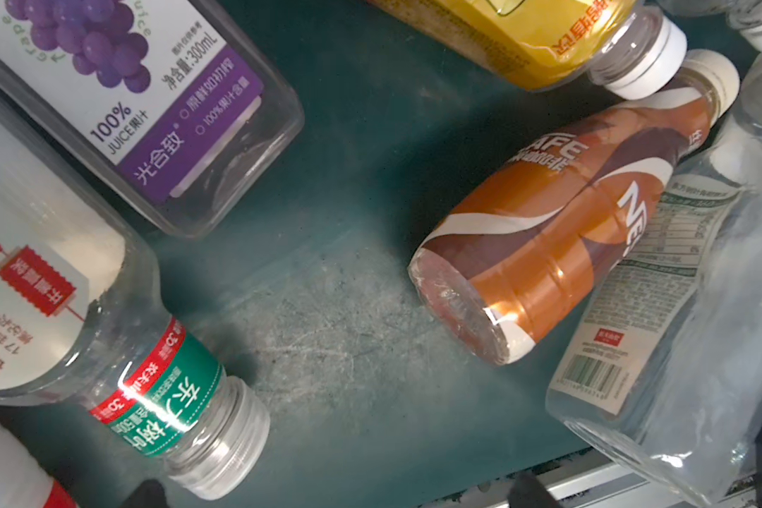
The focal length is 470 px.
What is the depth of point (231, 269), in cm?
20.4
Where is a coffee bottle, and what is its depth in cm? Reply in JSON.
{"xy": [554, 214], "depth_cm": 18.5}
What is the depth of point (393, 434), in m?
0.23
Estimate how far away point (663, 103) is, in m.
0.20
